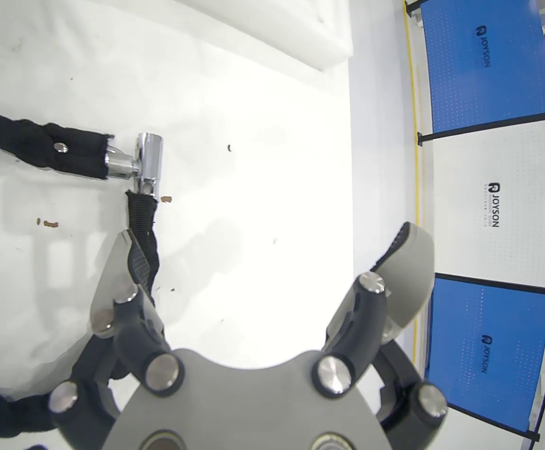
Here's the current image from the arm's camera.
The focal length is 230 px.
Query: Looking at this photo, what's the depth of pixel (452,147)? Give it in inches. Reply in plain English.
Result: Pixel (452,147) sits 86.7 inches from the camera.
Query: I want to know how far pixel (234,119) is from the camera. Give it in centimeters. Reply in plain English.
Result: From the viewpoint of this photo, pixel (234,119) is 22.5 centimeters away.
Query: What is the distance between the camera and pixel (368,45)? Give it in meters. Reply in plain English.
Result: From where the picture was taken, pixel (368,45) is about 1.696 meters away.
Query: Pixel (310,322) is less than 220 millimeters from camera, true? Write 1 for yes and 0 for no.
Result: 0
